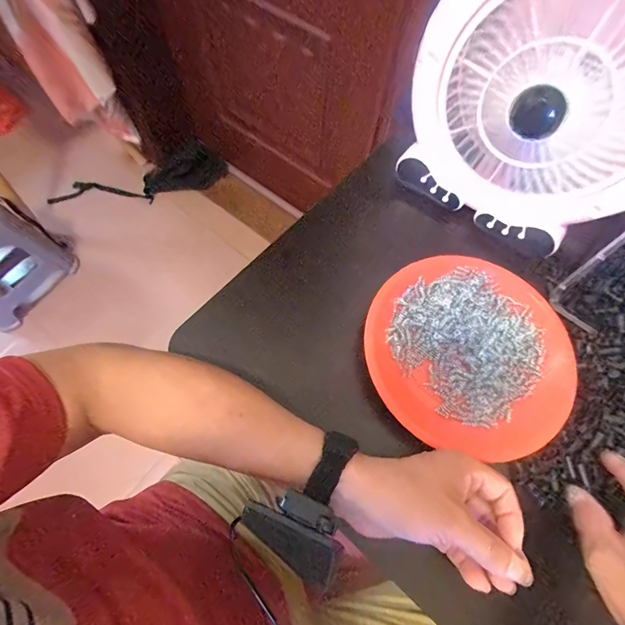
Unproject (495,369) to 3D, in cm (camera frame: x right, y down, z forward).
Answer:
(17.6, 5.5, 33.9)

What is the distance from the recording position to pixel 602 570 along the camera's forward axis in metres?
0.237

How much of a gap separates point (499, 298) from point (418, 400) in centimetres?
13.8

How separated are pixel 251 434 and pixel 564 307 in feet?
1.091

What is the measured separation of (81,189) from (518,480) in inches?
57.79

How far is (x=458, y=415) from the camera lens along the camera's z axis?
0.330 metres

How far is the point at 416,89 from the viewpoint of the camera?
357 millimetres

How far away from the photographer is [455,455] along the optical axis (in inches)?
10.76

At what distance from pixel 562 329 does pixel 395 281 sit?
6.69 inches

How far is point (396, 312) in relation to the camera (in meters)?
0.357

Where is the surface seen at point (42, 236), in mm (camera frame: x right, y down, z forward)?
(-841, -236, 1095)

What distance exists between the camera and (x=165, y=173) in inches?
54.67

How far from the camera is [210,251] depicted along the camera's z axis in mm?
1483

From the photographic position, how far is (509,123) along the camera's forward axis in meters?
0.315

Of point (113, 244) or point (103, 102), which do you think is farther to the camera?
point (113, 244)

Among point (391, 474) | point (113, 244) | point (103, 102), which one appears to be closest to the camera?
point (391, 474)

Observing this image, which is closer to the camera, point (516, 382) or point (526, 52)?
point (526, 52)

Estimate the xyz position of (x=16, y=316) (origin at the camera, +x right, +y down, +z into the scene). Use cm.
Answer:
(-94.6, 1.4, 112.5)

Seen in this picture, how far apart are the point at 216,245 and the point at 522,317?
1.319 m

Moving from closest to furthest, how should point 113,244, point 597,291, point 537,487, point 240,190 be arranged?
point 537,487 → point 597,291 → point 113,244 → point 240,190

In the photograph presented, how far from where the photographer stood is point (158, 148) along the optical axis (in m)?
1.270

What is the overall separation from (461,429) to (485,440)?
22mm

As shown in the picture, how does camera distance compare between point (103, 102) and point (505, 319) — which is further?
point (103, 102)
